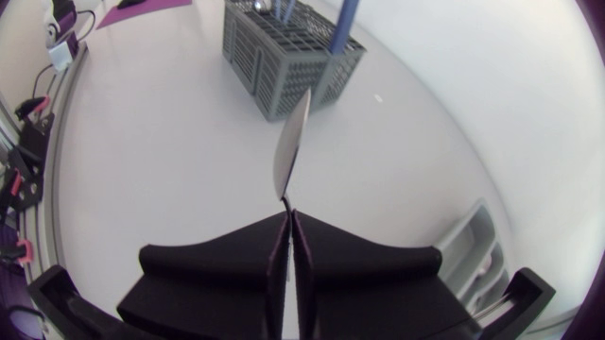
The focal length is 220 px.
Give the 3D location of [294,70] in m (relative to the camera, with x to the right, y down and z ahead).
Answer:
(0.001, -0.105, 0.238)

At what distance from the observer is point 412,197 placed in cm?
30.7

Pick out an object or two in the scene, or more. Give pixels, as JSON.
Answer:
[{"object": "utensil", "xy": [291, 145]}]

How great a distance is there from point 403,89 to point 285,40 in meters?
0.386

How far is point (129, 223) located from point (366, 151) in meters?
0.352

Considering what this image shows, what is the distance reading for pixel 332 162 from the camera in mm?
303

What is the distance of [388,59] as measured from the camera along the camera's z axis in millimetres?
557

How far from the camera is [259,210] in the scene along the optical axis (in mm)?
243

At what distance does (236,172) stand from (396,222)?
233 millimetres

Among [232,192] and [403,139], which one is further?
[403,139]

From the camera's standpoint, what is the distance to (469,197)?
34.8cm

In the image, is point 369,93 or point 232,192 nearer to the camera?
point 232,192

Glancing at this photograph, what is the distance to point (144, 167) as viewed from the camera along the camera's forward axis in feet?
0.751

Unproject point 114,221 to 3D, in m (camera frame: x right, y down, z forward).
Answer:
(-0.216, 0.075, 0.184)

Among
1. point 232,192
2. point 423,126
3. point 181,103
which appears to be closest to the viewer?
point 232,192

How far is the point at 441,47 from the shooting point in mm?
457

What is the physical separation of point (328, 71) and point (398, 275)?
0.264m

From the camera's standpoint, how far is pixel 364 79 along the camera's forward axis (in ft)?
1.469
